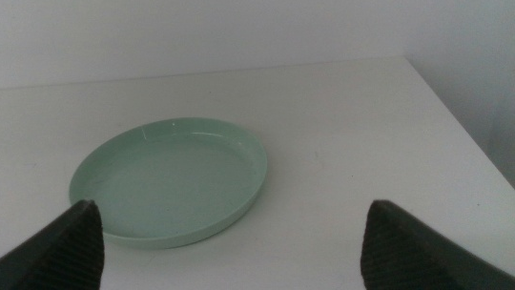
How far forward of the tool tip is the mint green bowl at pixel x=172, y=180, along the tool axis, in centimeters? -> 26.4
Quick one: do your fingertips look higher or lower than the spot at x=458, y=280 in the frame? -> higher
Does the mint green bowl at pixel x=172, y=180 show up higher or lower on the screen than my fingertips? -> higher
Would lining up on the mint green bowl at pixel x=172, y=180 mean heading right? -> nope
